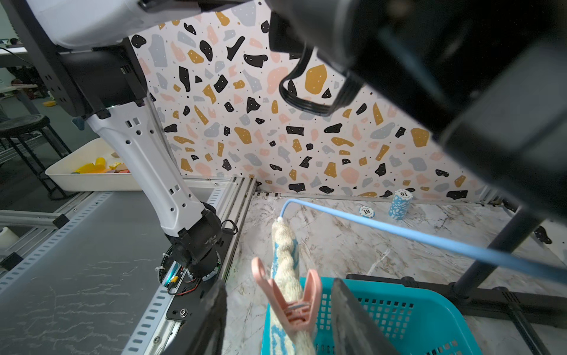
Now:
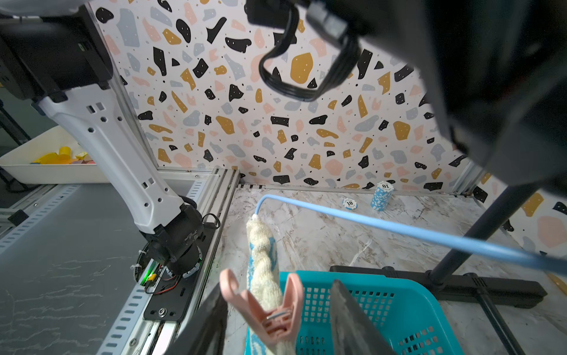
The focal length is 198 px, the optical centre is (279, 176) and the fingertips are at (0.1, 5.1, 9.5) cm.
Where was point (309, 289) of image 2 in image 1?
[324, 295]
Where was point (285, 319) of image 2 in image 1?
[304, 311]
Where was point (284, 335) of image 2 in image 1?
[302, 324]
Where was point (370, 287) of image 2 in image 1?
[388, 296]
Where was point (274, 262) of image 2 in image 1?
[296, 262]
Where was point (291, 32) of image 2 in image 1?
[306, 59]
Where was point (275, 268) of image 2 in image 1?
[296, 267]
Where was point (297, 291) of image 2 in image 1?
[316, 286]
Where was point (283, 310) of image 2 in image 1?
[302, 303]
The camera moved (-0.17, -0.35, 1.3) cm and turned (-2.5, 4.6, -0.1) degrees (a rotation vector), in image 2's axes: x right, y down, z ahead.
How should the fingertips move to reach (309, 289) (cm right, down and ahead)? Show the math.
Match in image 1: (324, 295)
Lens distortion: small
With the camera's turn undone = (324, 295) rotated by (2.5, -4.6, 0.1) degrees = (306, 282)
Shift in y = 282 − 289 = -7 px, too small to triangulate
Depth by eye ≈ 31.5 cm
Right of the camera ≈ 4.8 cm
Down from the camera ≈ 16.7 cm
Offset = (right, down, depth) − fingertips = (4.8, 16.7, 31.5) − (0.1, 5.1, 9.5) = (4.7, 11.6, 22.0) cm
Between the fingers? no
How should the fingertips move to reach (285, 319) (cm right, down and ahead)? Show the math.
Match in image 1: (304, 311)
Lens distortion: small
With the camera's turn undone = (304, 311) rotated by (2.5, -4.6, 0.1) degrees = (287, 298)
Shift in y = 298 − 319 = -21 px
Pixels from centre = 298 − 176 = 122 px
Depth = (focal length × move down − pixels from centre × move ahead) ÷ shift = (198 × (-0.35) − 122 × 1.3) ÷ (-21) = (-69.3 − 158.6) ÷ (-21) = -227.9 ÷ (-21) = 10.9 cm
Right of the camera ≈ 0.4 cm
Down from the camera ≈ 7.3 cm
Offset = (right, down, depth) − fingertips = (0.4, 7.3, 10.9) − (0.1, 5.1, 9.5) = (0.3, 2.2, 1.4) cm
Between the fingers? no
